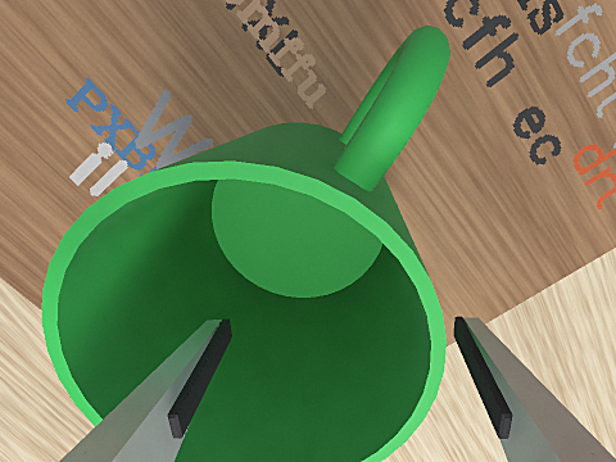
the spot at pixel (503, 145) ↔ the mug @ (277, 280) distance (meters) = 0.112
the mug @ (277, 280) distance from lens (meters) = 0.166
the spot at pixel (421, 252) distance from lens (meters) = 0.158
